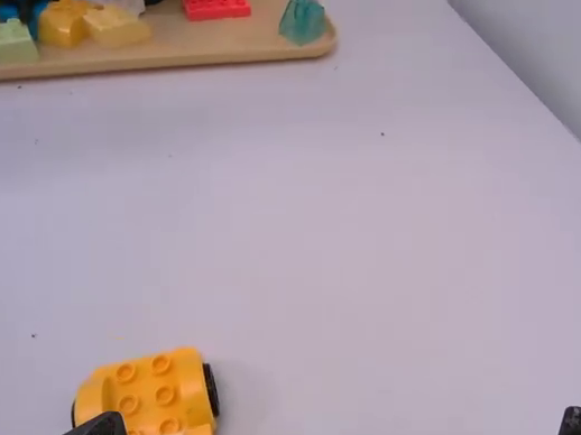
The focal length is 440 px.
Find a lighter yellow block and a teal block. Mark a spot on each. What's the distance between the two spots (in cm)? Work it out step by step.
Lighter yellow block: pixel (113, 27), depth ~ 38.7 cm
Teal block: pixel (303, 18), depth ~ 42.3 cm
Offset across the image ~ 16.8 cm
Depth offset = 42.3 - 38.7 = 3.6 cm
Total distance = sqrt(offset across the image**2 + depth offset**2) = sqrt(16.8**2 + 3.6**2) = 17.2 cm
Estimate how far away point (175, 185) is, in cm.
31.0
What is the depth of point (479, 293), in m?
0.285
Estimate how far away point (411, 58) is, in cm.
44.8
